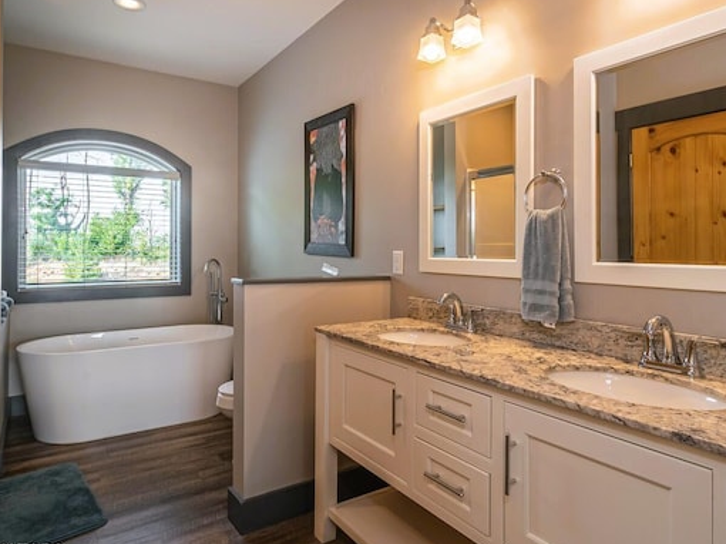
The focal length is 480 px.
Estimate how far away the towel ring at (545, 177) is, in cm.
175.3
